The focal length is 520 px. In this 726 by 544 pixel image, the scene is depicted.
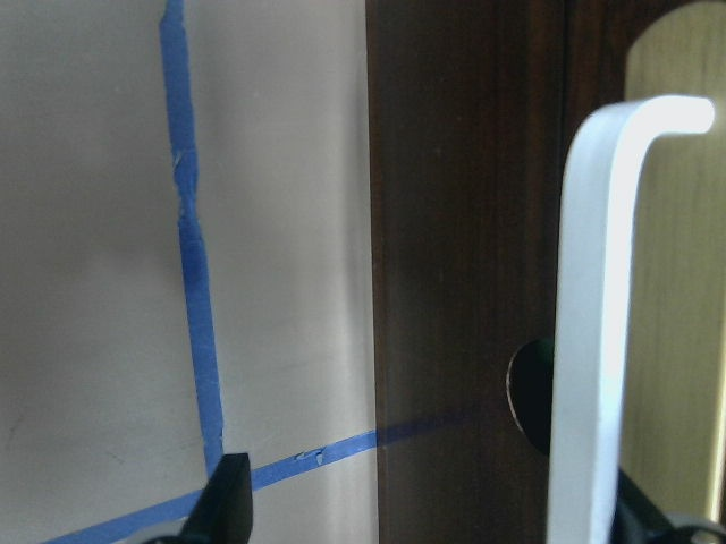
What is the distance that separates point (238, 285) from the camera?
0.804 ft

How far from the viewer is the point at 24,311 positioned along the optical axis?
0.204 meters

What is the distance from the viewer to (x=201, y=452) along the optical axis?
248mm

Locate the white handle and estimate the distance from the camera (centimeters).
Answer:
(589,329), 11.7 centimeters

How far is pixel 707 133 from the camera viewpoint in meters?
0.128

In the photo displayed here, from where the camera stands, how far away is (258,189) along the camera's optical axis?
24.3 centimetres

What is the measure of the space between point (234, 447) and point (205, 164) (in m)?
0.135

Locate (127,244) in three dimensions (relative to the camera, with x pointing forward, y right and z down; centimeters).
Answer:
(21.9, -10.0, -1.1)

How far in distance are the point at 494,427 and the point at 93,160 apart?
0.186 m

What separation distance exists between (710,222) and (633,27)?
2.31 inches

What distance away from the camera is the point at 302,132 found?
25.1 cm

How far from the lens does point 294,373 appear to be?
0.267 meters

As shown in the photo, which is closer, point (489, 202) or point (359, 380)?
point (489, 202)

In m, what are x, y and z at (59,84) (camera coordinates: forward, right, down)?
(0.198, -0.117, -0.071)

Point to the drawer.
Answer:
(478,227)

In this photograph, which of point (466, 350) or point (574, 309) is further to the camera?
point (466, 350)

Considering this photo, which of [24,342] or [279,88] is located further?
[279,88]

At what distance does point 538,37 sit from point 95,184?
173 millimetres

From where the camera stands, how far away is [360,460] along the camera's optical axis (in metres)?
0.298
